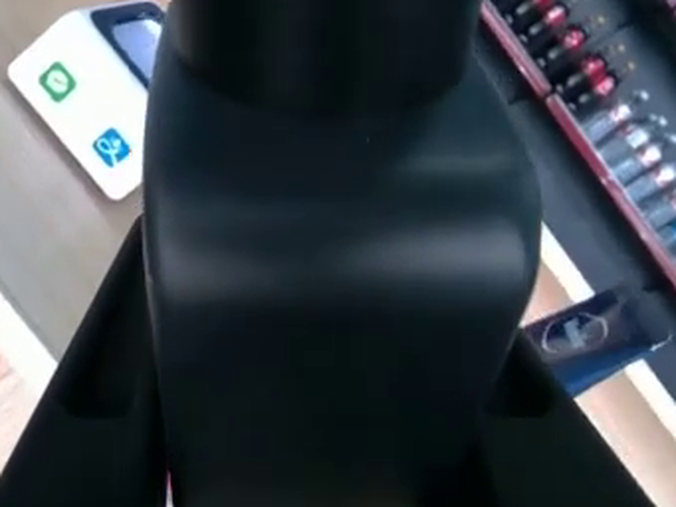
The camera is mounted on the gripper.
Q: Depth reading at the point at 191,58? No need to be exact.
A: 0.06 m
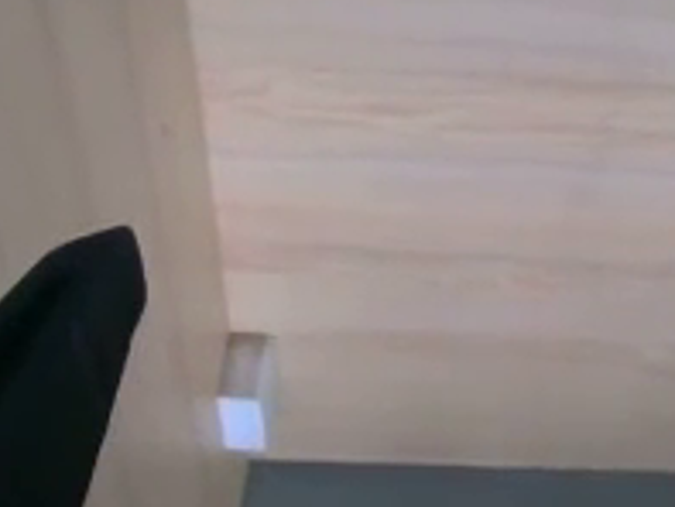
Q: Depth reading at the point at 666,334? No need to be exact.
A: 1.03 m
